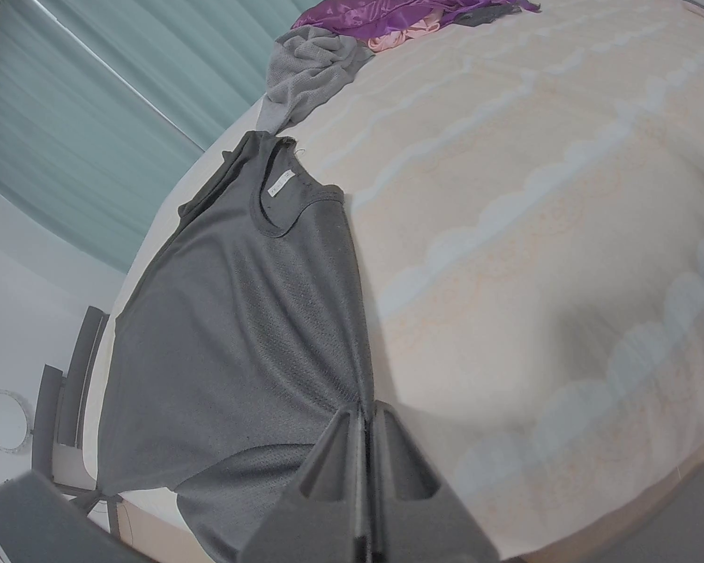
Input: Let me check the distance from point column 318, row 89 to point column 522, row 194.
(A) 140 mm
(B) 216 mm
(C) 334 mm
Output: (C) 334 mm
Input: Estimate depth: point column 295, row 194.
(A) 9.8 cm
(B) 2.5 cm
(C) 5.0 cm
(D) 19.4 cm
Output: (D) 19.4 cm
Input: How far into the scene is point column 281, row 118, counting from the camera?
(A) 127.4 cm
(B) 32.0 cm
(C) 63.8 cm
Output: (B) 32.0 cm
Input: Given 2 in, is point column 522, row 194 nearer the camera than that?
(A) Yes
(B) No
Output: (B) No
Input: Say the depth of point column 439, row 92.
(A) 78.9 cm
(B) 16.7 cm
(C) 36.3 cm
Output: (B) 16.7 cm
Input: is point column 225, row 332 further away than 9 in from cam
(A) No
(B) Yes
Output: (A) No
